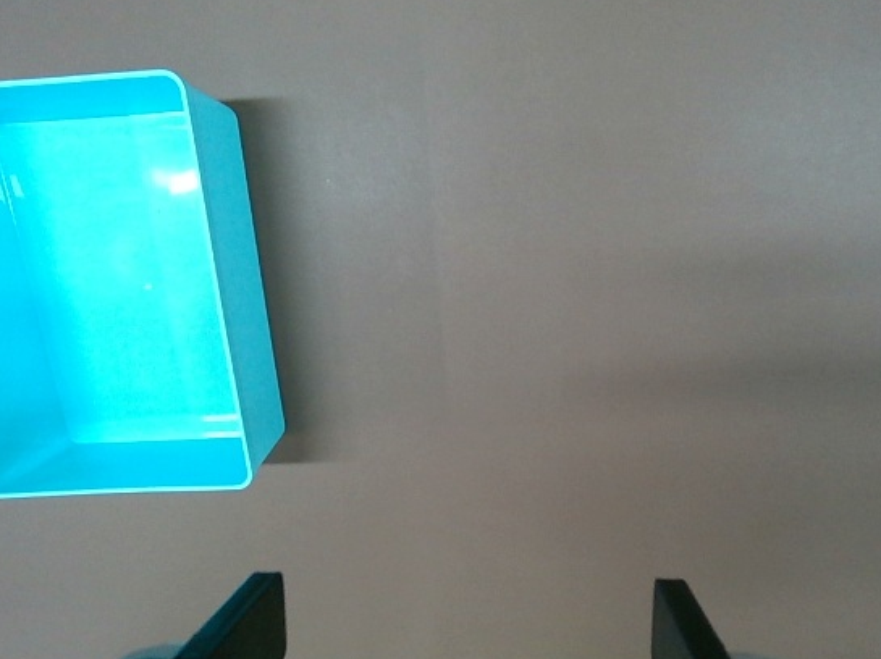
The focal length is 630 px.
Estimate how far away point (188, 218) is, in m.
0.560
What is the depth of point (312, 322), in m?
0.580
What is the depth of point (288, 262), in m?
0.566
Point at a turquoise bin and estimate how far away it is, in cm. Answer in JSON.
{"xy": [133, 381], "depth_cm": 60.4}
